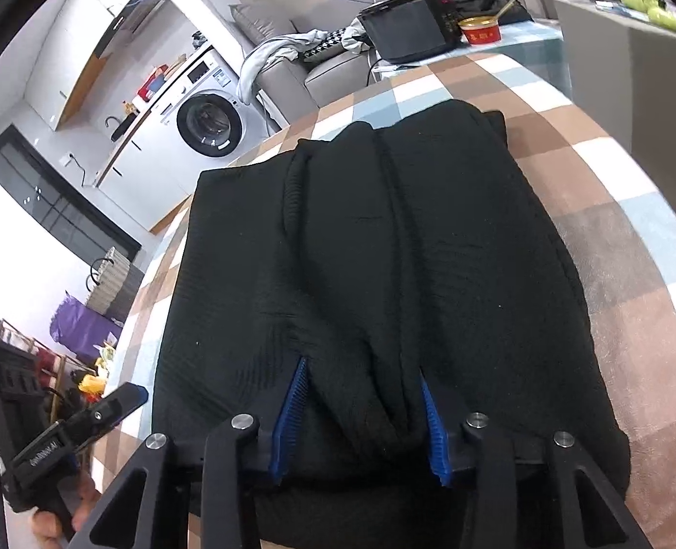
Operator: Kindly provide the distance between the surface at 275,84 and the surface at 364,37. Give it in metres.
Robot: 0.56
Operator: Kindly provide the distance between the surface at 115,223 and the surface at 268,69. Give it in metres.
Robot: 2.69
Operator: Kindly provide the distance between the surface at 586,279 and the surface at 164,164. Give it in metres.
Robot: 2.94
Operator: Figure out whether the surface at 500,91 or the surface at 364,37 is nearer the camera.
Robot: surface at 500,91
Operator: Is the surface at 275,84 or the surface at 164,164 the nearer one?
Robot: surface at 275,84
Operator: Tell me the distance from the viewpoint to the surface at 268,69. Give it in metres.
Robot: 1.34
